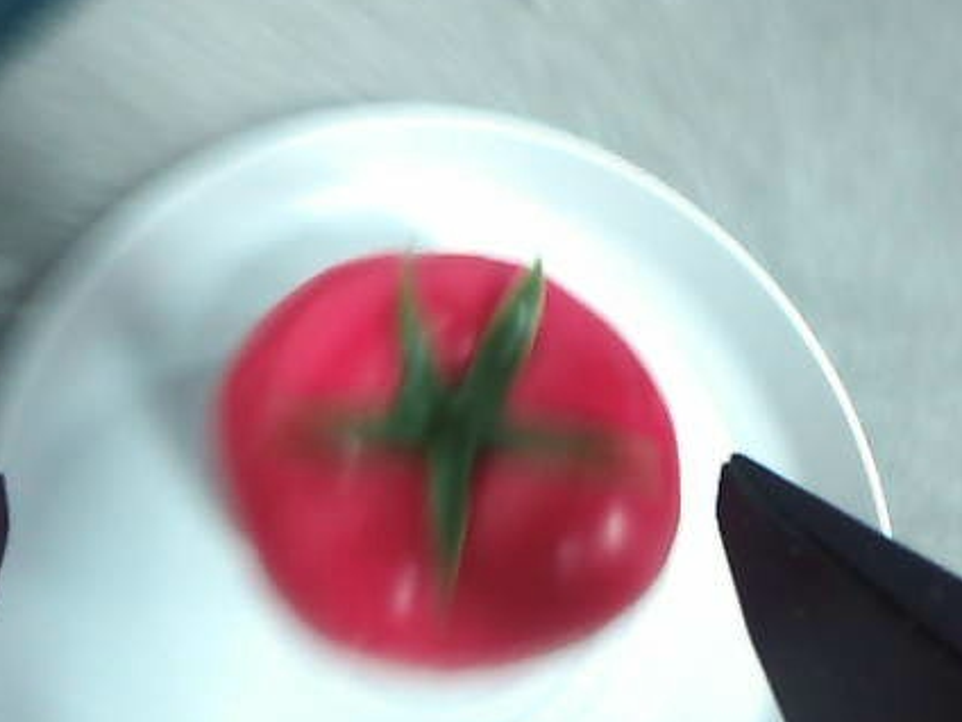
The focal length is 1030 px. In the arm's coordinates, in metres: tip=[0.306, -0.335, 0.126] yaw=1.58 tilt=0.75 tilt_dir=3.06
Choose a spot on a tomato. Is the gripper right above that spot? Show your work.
Tomato: at (454, 459)
Where the gripper would land: (351, 533)
Offset right in the picture ~ 0.016 m
Offset up in the picture ~ 0.011 m
Picture right, in the arm's axes = (cos(yaw), sin(yaw)) = (cos(1.58), sin(1.58)) = (-0.009, 1.000)
Picture up, in the arm's axes = (-sin(yaw), cos(yaw)) = (-1.000, -0.009)
Move = offset right * picture right + offset up * picture up = 0.016 * (-0.009, 1.000) + 0.011 * (-1.000, -0.009) = (-0.011, 0.016) m
New position = tip + move = (0.306, -0.335) + (-0.011, 0.016) = (0.295, -0.319) m
Distance to move = sqrt((-0.011)**2 + 0.016**2) = 0.019 m
Lined up (within 0.02 m)? 0.019 < 0.02, so yes
